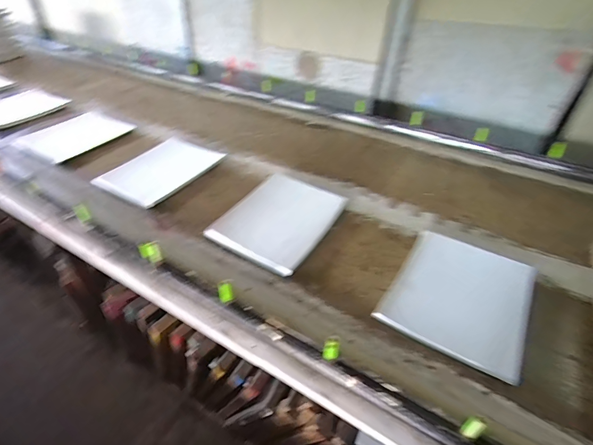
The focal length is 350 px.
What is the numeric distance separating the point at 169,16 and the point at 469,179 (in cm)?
171.7

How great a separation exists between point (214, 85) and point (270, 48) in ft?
1.63

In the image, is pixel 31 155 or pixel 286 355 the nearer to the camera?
pixel 286 355

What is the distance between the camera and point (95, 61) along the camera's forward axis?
161.1 centimetres

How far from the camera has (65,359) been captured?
1477 mm

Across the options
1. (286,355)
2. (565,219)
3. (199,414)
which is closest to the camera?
(286,355)

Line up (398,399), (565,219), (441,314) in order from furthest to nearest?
(565,219) > (441,314) > (398,399)

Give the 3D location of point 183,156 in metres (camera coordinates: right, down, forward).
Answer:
(-0.304, -0.176, 0.918)

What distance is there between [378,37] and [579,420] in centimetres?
134.0

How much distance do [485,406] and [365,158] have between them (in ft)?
2.26

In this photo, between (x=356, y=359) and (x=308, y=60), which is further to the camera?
(x=308, y=60)

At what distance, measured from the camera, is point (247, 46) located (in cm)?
176.8

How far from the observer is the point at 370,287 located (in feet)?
2.16

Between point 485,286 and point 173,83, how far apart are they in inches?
51.99

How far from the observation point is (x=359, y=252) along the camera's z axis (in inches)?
28.43

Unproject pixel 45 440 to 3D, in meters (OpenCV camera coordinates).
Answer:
(-0.862, 0.747, 1.143)

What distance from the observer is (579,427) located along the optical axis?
19.29 inches

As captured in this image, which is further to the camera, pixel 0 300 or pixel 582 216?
pixel 0 300

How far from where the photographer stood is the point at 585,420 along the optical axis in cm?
49.9

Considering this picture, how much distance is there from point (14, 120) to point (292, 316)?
119.0cm

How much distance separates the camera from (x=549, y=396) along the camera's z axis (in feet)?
1.71

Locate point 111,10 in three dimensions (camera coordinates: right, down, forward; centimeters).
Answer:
(-109.6, -125.5, 199.8)

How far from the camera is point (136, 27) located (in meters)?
1.98
